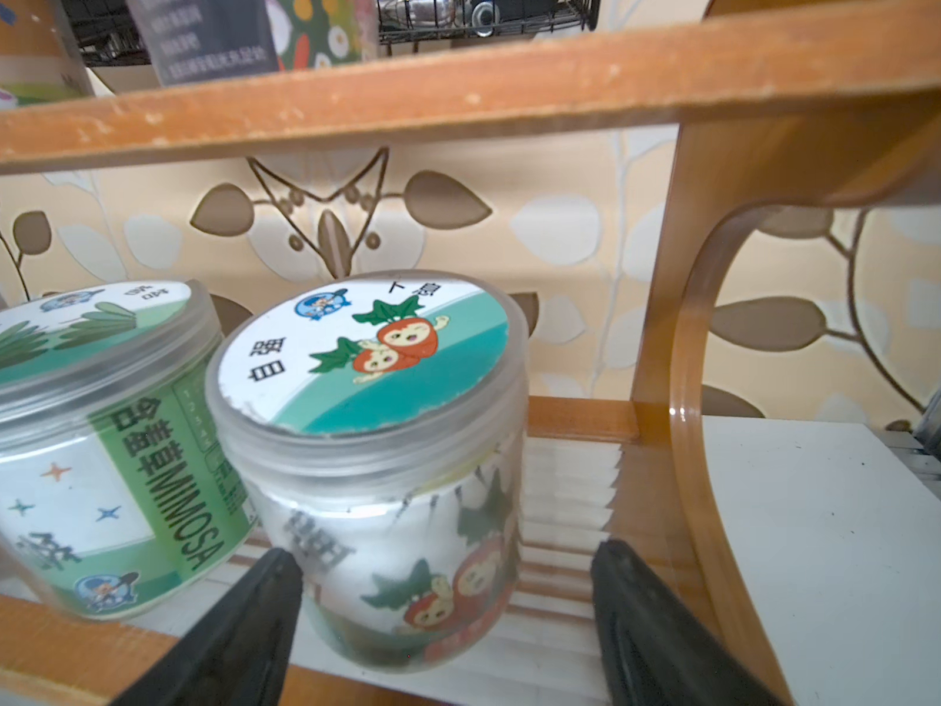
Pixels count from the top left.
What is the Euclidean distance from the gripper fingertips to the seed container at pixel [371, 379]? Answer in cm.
The Euclidean distance from the gripper fingertips to the seed container at pixel [371, 379] is 4.6 cm.
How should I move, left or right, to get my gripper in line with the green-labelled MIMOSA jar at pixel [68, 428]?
Measured against the claw, the green-labelled MIMOSA jar at pixel [68, 428] lies left.
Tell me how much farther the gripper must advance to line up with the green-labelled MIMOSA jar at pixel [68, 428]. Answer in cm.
Measured along the approach axis, the fingertips are short of the green-labelled MIMOSA jar at pixel [68, 428] by 2.1 cm.
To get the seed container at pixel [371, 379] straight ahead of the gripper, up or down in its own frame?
For pointing at the seed container at pixel [371, 379], the required vertical shift in the gripper frame is up.
